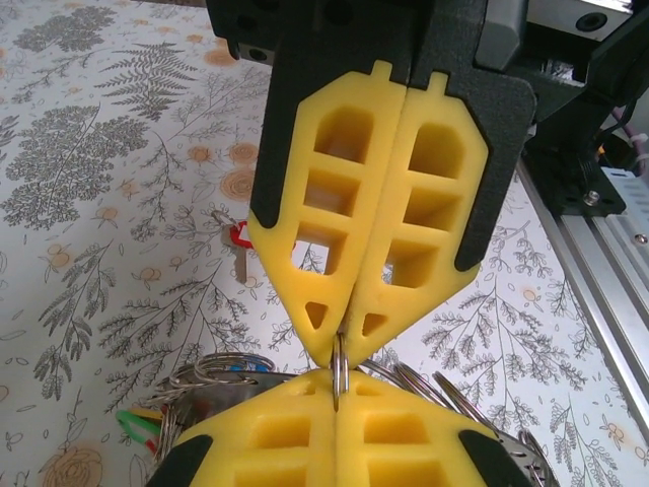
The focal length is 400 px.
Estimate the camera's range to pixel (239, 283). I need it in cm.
Pixel (239, 283) sits about 27.0 cm away.
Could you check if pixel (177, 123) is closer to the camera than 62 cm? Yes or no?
Yes.
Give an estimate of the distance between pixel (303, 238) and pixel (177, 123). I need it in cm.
My estimate is 33.4 cm.
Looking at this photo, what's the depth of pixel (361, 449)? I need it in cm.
I'd say 6.0 cm.
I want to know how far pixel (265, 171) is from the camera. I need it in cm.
Its depth is about 7.8 cm.
